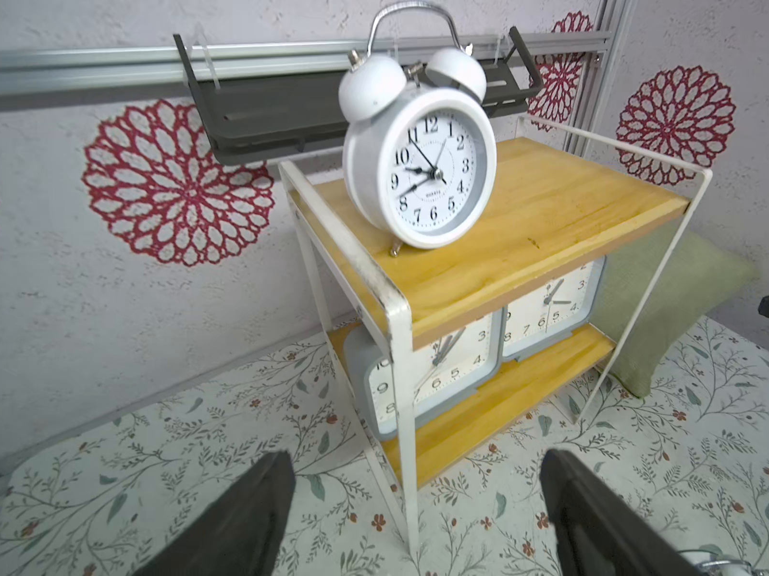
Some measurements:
1. How much more must the gripper move forward for its fingers to be level with the white dial seen at x=436, y=157? Give it in m. Number only.
0.134
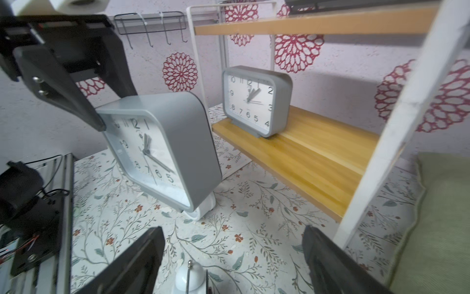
2. How much more must the gripper move forward for its fingers to be level with the grey clock seen at x=257, y=90? Give it in m. Number only.
0.232
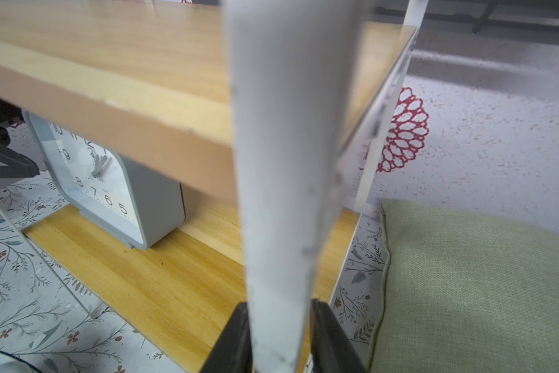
3. How much more must the gripper move forward for its fingers to be level with the white dial seen at x=95, y=171? Give it in m. Number only.
0.134
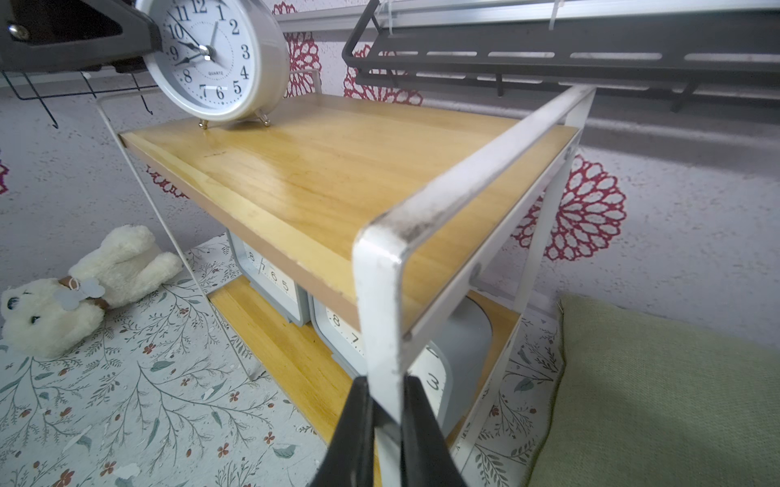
4. How much more must the gripper move forward for its fingers to be level with the white dial seen at x=220, y=66? Give it in m. Number only.
0.162
